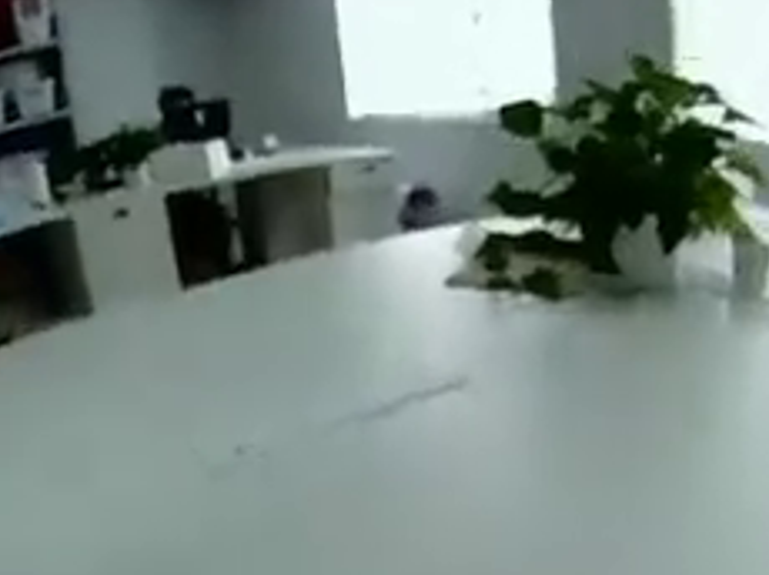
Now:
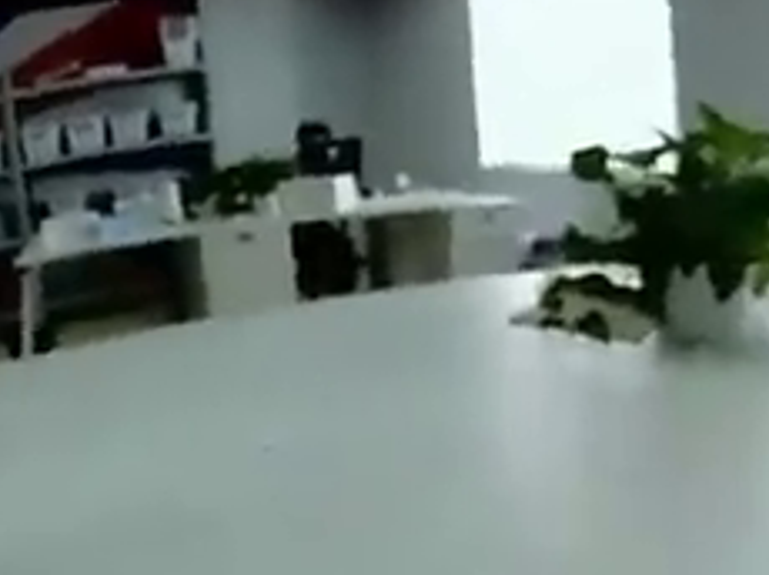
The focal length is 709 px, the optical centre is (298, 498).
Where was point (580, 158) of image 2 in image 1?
[507, 113]
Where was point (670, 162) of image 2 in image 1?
[600, 111]
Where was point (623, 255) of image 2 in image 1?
[559, 209]
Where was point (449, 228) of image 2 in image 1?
[327, 184]
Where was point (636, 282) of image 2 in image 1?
[576, 235]
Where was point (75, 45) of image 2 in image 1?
out of view
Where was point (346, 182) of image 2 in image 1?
[217, 146]
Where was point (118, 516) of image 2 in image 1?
[101, 561]
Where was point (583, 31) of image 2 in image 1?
out of view
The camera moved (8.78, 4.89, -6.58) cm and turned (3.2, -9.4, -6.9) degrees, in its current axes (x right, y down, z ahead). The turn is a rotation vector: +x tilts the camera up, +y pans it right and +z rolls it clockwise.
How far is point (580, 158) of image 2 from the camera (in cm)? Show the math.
Same point in image 1: (507, 113)
Lens distortion: too large to triangulate
Depth ≈ 91.7 cm
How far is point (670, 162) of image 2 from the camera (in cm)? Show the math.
Same point in image 1: (600, 111)
Lens distortion: too large to triangulate
Depth ≈ 89.3 cm
